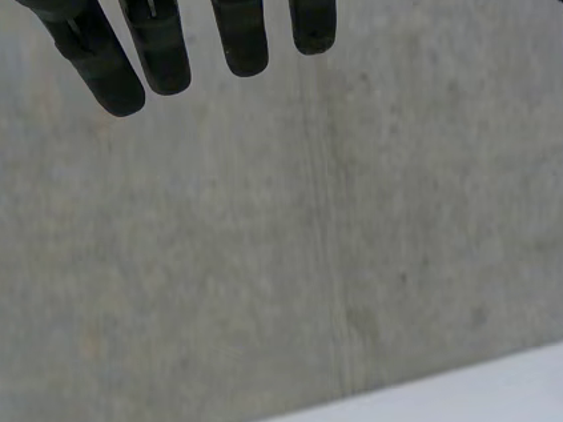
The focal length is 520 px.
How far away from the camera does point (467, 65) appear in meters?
0.713

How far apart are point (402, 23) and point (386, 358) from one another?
0.456 m

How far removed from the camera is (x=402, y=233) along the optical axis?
709 mm

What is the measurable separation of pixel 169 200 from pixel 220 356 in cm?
20.8

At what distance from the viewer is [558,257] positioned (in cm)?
76.1

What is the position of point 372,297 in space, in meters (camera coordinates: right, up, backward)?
(0.125, -0.119, -0.706)

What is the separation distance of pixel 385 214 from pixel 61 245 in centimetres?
40.3

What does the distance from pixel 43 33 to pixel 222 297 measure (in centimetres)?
36.2

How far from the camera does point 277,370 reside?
686 millimetres

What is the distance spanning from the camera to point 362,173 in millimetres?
693

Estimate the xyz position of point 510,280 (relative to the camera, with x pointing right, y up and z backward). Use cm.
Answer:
(34.2, -10.3, -74.7)

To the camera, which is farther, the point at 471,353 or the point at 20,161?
the point at 471,353

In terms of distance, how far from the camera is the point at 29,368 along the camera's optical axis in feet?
2.058

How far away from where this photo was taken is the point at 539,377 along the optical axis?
0.675 meters

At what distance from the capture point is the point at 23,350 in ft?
2.050

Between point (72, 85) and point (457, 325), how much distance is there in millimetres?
590

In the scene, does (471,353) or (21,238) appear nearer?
(21,238)

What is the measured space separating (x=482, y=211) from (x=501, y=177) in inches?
2.20

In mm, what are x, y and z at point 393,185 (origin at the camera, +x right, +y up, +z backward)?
(152, 34, -702)

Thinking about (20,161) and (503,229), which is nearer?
(20,161)

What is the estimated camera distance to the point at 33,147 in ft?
2.020
